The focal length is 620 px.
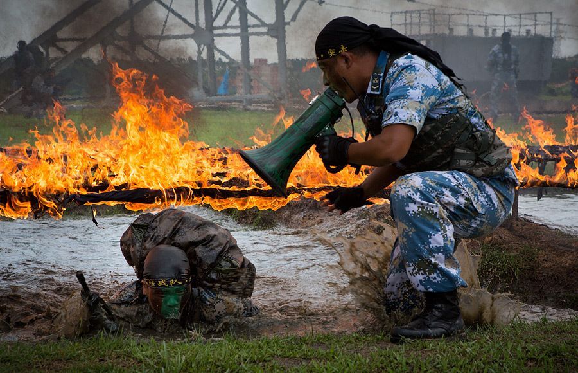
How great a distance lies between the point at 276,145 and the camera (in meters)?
3.72

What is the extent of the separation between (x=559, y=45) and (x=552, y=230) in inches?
802

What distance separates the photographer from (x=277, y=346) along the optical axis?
3.42 metres

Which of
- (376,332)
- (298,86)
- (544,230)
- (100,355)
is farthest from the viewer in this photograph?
(298,86)

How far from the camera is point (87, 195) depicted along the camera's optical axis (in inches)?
195

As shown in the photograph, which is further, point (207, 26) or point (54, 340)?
point (207, 26)

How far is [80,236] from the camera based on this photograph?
808 centimetres

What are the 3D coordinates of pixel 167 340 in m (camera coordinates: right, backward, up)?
(-0.81, -4.14, -1.03)

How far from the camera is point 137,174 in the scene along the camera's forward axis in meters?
5.39

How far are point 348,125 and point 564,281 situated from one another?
13.9 meters

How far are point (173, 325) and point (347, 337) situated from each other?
1.38 meters

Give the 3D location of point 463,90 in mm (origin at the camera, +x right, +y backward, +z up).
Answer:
(1038, -3682, 568)

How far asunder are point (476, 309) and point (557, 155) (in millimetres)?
5173

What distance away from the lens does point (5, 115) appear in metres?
17.5

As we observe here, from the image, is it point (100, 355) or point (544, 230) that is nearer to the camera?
point (100, 355)

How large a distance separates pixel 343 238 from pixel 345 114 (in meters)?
17.3

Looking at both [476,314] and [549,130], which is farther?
[549,130]

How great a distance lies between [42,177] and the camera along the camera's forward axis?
5.08 meters

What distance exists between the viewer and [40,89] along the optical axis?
58.9 feet

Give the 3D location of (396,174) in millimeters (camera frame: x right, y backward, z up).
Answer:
(706, -4059, 78)

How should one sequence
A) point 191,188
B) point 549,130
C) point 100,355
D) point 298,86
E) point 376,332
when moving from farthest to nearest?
point 298,86
point 549,130
point 191,188
point 376,332
point 100,355

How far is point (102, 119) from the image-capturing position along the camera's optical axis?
1839 cm

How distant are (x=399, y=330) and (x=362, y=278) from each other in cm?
109
